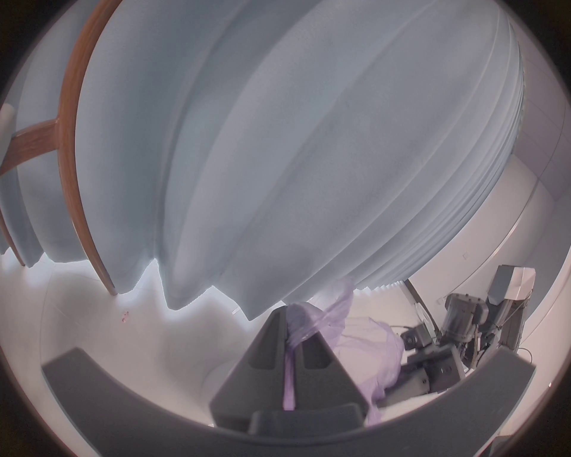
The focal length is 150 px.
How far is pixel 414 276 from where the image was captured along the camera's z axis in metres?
1.722

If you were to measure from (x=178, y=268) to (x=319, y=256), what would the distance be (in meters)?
0.232

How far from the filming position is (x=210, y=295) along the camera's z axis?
1.377 ft

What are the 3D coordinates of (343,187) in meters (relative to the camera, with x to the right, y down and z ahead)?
(0.084, -0.059, 0.213)

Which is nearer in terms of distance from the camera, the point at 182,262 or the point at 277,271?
the point at 182,262

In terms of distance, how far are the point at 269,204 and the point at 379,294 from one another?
4.226 ft

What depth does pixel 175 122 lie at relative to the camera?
15.6 centimetres

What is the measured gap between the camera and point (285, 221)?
0.266 metres

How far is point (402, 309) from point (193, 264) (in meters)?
1.747

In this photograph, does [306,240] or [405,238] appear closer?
[306,240]

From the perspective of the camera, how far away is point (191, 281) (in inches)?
10.64

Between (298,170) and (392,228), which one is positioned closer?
(298,170)

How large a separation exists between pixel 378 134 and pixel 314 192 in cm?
12.7

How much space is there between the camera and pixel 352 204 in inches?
8.50

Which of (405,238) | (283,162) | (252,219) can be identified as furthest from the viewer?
(405,238)

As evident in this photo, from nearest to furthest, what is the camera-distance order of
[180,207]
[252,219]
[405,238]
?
[180,207]
[252,219]
[405,238]

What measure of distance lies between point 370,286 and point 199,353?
1.133 metres

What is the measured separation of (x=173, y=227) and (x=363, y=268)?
58.0 cm

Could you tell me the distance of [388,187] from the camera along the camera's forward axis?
0.188 metres

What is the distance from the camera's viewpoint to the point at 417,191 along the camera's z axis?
0.267 m

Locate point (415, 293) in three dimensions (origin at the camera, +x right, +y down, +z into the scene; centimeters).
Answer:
(181.5, 91.8, 166.9)

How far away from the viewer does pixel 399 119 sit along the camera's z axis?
151 mm

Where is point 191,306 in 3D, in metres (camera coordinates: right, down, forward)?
(-0.265, 0.219, 0.364)
